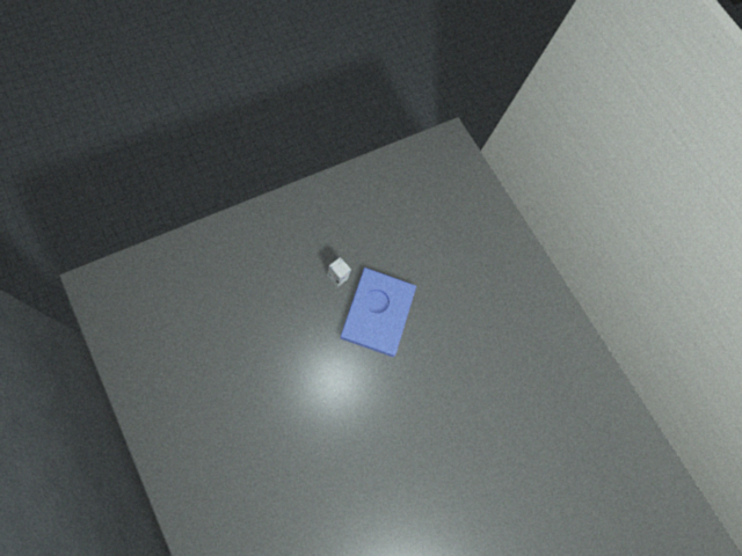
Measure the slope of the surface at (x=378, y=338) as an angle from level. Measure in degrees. 0 deg.
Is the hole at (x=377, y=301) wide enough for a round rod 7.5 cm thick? Nope.
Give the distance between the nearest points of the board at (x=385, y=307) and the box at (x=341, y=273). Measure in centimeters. 2.1 cm.
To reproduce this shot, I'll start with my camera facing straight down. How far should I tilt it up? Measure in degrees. 20 deg.
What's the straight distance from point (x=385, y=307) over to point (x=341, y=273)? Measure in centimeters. 9.9 cm.
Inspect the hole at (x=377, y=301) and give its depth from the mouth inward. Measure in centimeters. 0.9 cm.
